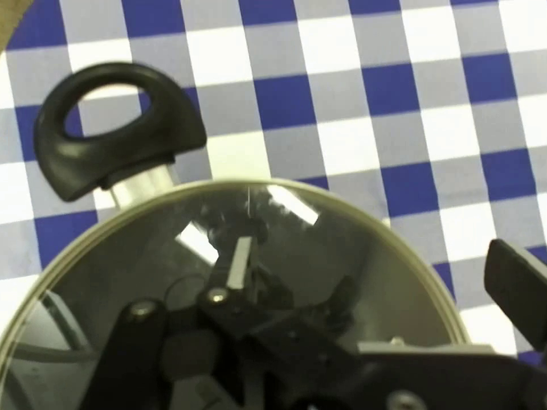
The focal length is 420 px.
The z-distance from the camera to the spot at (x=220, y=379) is 11.1 cm.
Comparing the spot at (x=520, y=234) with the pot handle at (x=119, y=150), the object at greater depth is the spot at (x=520, y=234).
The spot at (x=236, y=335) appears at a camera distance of 10.1 cm.
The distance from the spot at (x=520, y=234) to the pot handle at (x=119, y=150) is 31.2 cm.
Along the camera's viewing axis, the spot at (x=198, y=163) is 32.4 cm out.
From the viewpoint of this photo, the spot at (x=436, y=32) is 33.9 cm away.
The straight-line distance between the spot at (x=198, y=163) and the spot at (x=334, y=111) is 11.5 cm.
